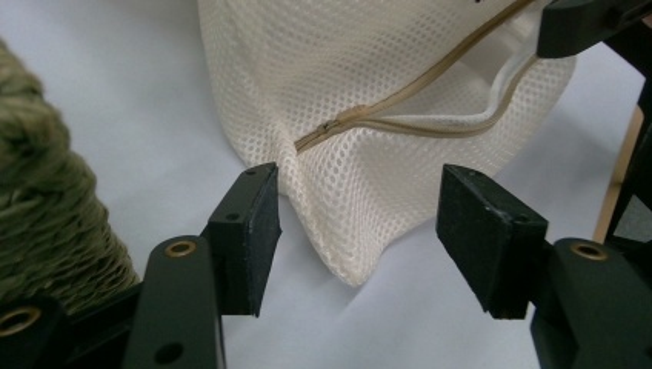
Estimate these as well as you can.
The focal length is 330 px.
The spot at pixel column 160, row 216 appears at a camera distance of 0.16 meters.
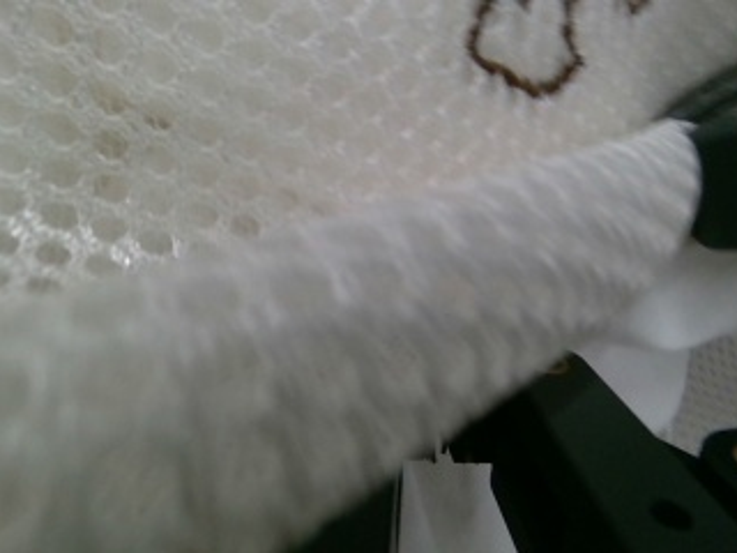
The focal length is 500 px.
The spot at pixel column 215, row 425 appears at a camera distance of 0.07 meters.
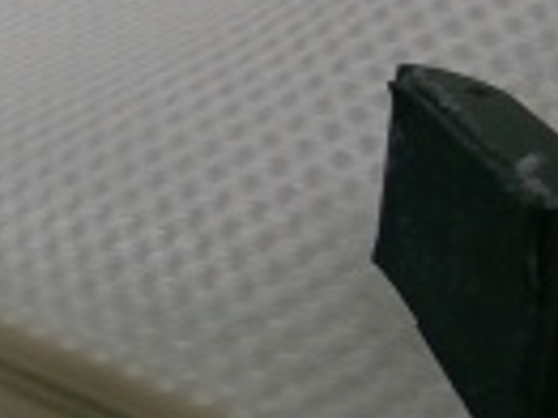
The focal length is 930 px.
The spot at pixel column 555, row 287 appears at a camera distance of 0.08 meters.
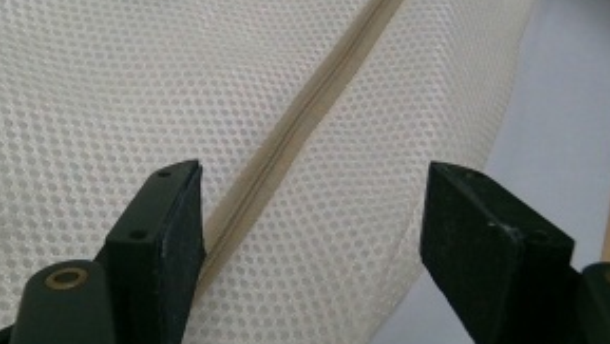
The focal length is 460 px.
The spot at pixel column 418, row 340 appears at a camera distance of 0.17 meters.
